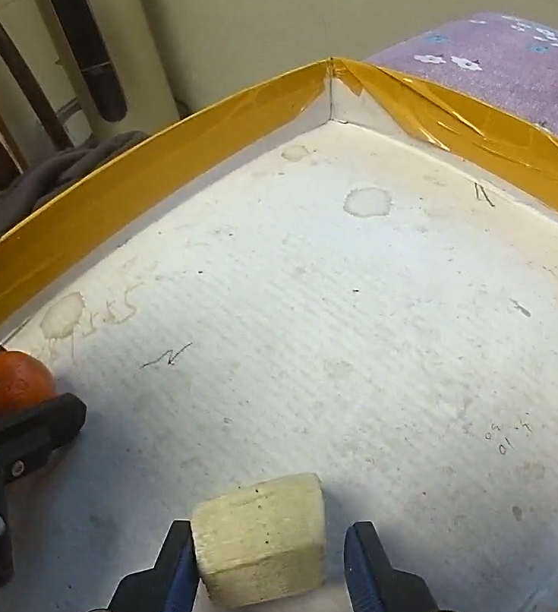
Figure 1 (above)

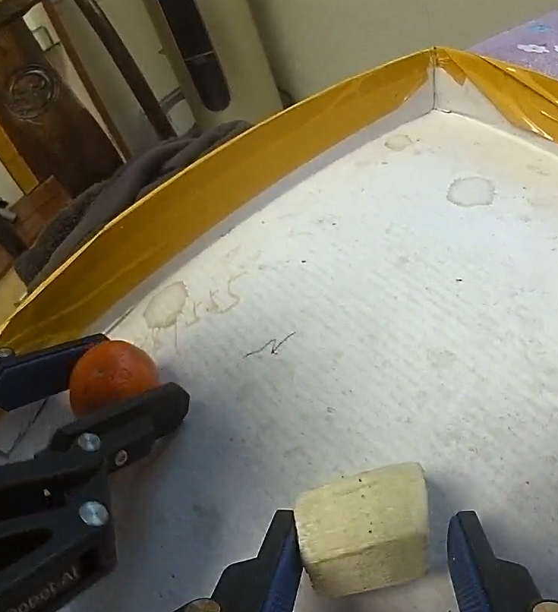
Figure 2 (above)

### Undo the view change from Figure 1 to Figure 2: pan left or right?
right

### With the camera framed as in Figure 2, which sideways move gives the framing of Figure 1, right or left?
right

